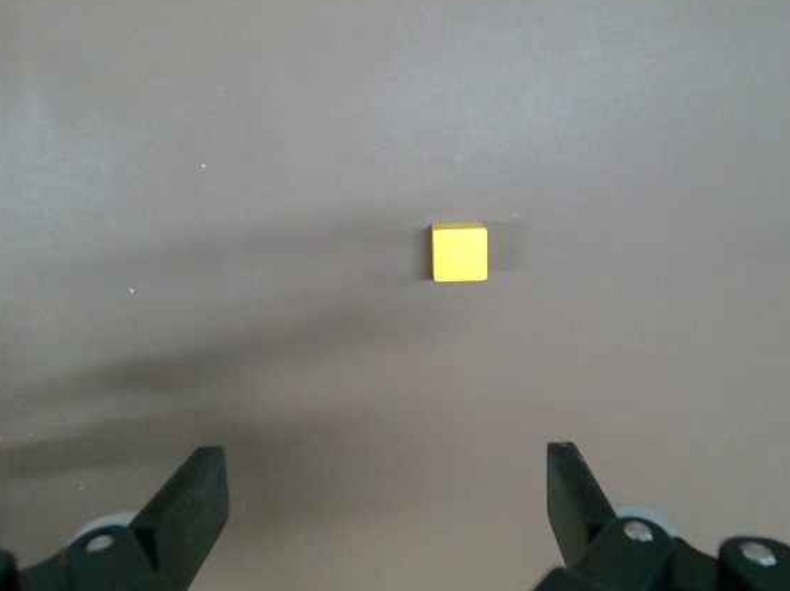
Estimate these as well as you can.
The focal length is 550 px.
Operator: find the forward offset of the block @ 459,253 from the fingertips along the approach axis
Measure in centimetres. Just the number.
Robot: 35.4
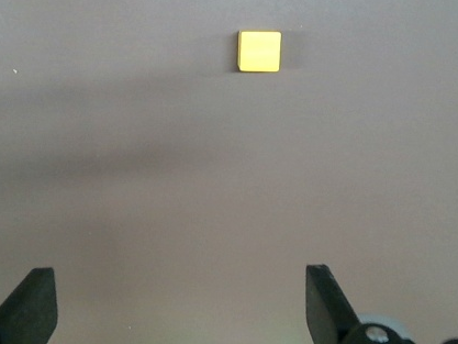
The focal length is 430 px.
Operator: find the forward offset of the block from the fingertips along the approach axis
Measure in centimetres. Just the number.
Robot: 39.1
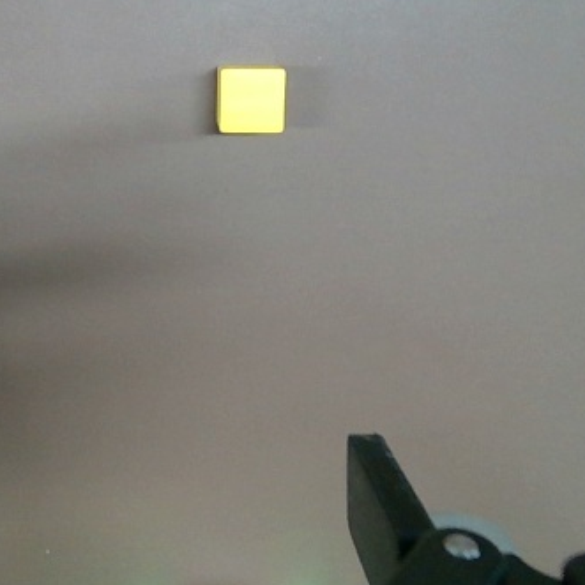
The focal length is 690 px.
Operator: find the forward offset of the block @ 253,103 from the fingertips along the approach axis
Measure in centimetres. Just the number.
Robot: 38.3
